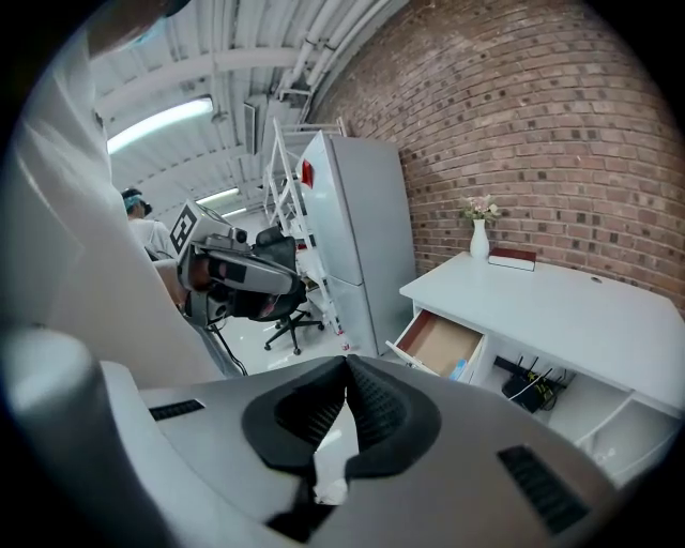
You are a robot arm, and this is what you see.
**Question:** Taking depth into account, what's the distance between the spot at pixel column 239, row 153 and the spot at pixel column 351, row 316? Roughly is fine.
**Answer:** around 142 inches

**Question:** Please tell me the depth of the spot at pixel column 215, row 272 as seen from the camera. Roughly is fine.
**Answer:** around 7 inches

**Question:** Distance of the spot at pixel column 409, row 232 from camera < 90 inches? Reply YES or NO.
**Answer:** YES

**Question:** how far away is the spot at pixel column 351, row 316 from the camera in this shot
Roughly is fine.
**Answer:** around 51 inches

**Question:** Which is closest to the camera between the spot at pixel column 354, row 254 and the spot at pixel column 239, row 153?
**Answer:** the spot at pixel column 354, row 254

